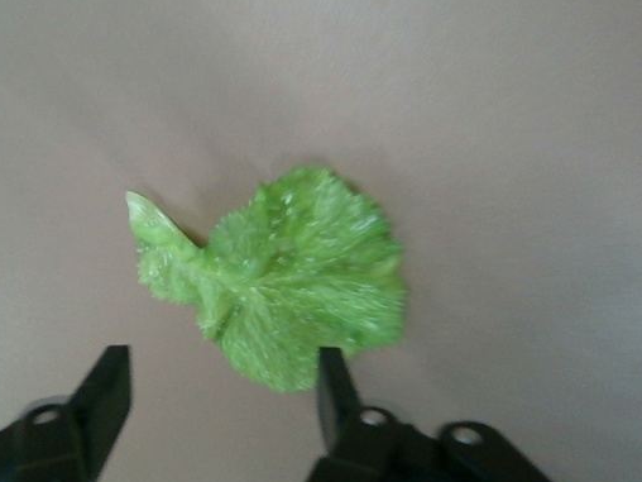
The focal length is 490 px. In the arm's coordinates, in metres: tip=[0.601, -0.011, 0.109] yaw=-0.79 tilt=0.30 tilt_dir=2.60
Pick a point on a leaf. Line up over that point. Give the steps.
Leaf: at (288, 278)
Going straight down, the gripper lands at: (292, 282)
Offset right in the image: about -0.002 m
Offset up in the image: about 0.002 m
Image right, in the arm's axes = (cos(yaw), sin(yaw)) = (cos(-0.79), sin(-0.79)) = (0.704, -0.710)
Image up, in the arm's axes = (-sin(yaw), cos(yaw)) = (0.710, 0.704)
Move = offset right * image right + offset up * image up = -0.002 * (0.704, -0.710) + 0.002 * (0.710, 0.704) = (0.000, 0.003) m
Target = tip + move = (0.601, -0.011) + (0.000, 0.003) = (0.601, -0.008) m
Length of the move = sqrt(0.000^2 + 0.003^2) = 0.003 m
Lined up to begin with (within 0.02 m)? 0.003 < 0.02, so yes
